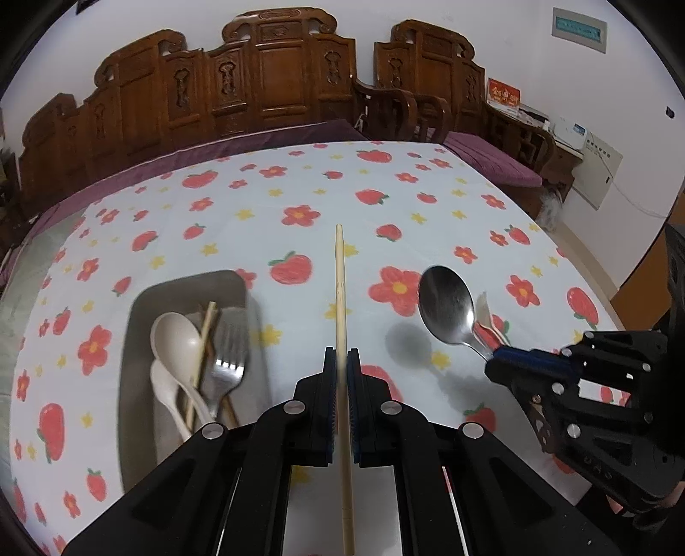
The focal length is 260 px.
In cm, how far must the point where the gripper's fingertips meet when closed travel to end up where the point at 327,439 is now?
6.0

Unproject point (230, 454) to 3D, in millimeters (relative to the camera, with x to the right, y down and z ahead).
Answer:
(-34, 50, 64)

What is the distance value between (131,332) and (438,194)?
497 mm

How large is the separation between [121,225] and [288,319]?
1.355 ft

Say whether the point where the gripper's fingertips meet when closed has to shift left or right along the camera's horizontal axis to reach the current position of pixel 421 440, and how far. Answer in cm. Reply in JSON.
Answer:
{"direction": "right", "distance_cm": 2.3}

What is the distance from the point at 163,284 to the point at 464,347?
30.4cm

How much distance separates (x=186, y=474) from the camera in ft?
0.159

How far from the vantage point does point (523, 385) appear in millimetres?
111

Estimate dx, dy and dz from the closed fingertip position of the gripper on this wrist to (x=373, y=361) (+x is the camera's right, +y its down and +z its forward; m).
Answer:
(0.029, 0.030, 0.103)

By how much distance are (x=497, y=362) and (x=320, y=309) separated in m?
0.178

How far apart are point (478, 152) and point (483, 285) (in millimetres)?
944

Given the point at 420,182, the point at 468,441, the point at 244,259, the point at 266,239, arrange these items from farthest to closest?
1. the point at 420,182
2. the point at 266,239
3. the point at 244,259
4. the point at 468,441

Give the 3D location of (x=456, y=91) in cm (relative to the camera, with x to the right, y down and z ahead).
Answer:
(63.5, -111.0, 104.9)

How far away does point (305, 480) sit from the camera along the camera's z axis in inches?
6.41

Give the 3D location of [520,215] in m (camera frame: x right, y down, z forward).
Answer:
(0.360, -0.152, 0.427)

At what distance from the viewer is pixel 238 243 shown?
1.071ft

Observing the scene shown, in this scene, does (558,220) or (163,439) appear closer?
(163,439)

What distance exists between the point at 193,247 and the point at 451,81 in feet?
4.999

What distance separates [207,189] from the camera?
1.391 feet

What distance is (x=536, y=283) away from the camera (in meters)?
0.309

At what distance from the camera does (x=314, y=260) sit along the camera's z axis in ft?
1.020

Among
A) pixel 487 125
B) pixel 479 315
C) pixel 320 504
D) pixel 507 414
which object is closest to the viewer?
pixel 320 504

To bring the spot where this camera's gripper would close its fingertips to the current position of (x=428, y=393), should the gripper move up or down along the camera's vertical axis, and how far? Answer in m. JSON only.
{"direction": "down", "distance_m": 0.057}

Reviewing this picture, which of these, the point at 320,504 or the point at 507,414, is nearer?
the point at 320,504

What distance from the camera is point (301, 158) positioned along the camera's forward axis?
0.509 m

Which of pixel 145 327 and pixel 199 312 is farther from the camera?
pixel 199 312

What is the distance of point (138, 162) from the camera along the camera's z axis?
866mm
